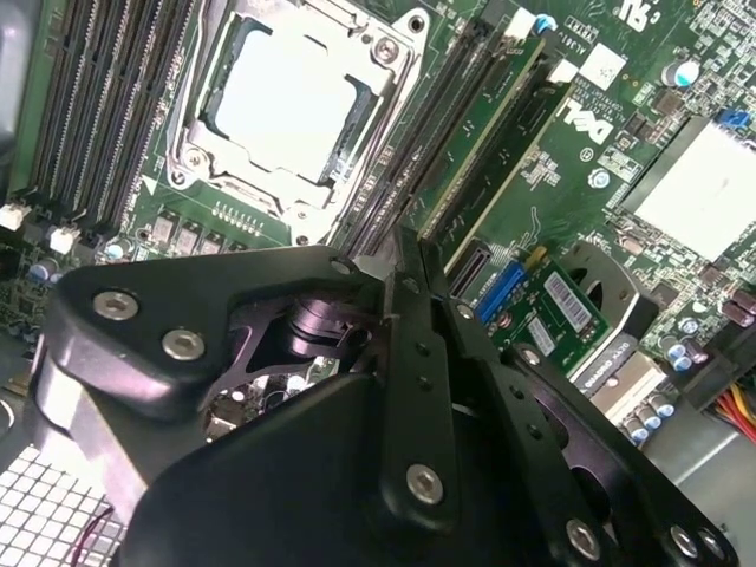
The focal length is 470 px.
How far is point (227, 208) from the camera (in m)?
0.196
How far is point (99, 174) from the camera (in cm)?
18.8
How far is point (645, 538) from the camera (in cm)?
8.3
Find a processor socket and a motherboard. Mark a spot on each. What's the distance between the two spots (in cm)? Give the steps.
Processor socket: at (308, 82), depth: about 16.7 cm
Motherboard: at (568, 142), depth: about 18.2 cm
Gap across the image: about 10.1 cm
Depth gap = 18.2 - 16.7 = 1.5 cm
Straight-line distance = sqrt(gap across the image^2 + depth gap^2) = sqrt(10.1^2 + 1.5^2) = 10.2 cm
